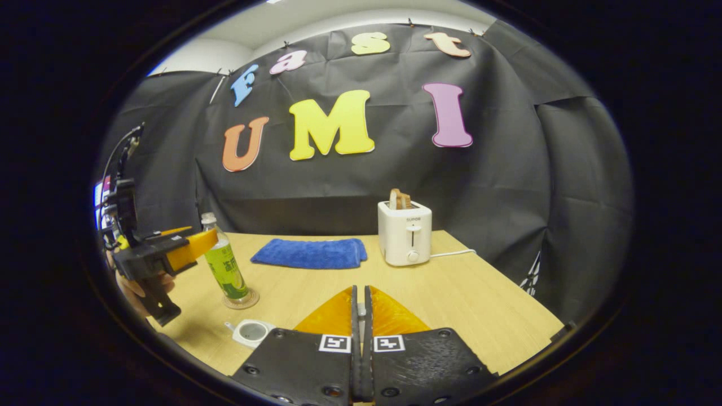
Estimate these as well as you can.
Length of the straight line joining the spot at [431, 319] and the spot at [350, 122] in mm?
726 mm
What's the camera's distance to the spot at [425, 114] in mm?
519 mm
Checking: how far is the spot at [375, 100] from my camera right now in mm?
567 mm
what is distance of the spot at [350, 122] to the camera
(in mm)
617 mm
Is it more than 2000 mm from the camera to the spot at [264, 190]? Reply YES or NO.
NO
